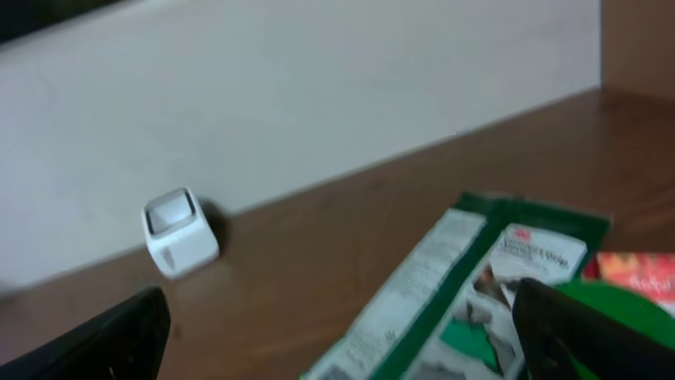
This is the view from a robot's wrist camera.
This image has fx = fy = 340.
Between the point at (284, 349) and the point at (288, 304), the one more in the foreground is the point at (284, 349).
The estimated depth of the point at (43, 312) from the camera is 53 centimeters.
Depth comparison of the point at (463, 89) and the point at (632, 229): the farther is the point at (463, 89).
